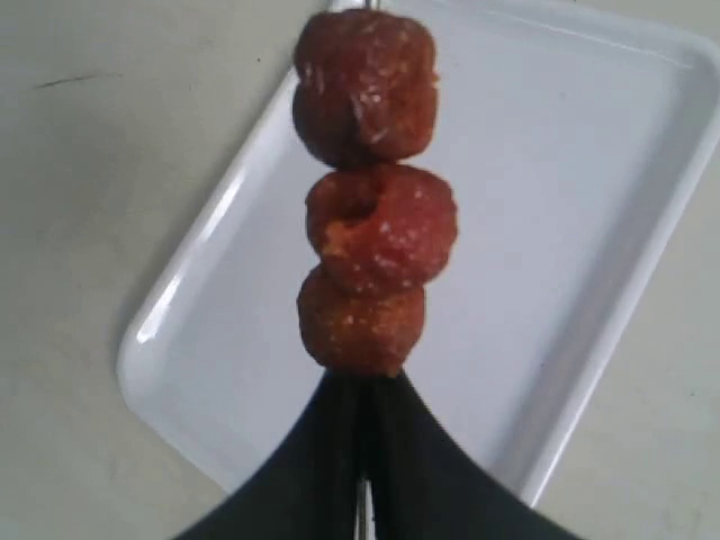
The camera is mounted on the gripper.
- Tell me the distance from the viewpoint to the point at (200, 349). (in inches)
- roughly 10.5in
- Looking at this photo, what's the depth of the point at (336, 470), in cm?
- roughly 7.6cm
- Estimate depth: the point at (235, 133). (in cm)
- roughly 30.2cm
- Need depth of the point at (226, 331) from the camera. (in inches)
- roughly 10.4in
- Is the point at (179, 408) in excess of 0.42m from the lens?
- no
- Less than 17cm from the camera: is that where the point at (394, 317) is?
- yes
